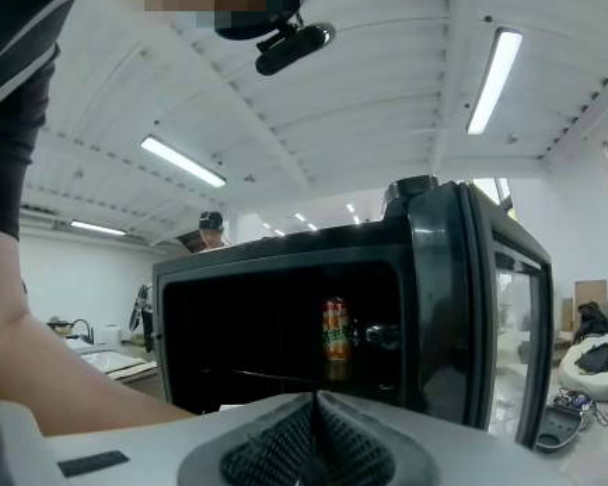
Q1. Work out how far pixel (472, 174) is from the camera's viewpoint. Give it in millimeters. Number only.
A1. 2933

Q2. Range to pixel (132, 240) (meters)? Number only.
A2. 4.676

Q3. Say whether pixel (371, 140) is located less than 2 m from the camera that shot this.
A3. no

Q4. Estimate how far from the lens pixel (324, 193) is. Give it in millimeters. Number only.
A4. 3838

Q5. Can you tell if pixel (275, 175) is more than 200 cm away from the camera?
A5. yes

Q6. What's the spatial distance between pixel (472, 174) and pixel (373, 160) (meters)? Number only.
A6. 1.698

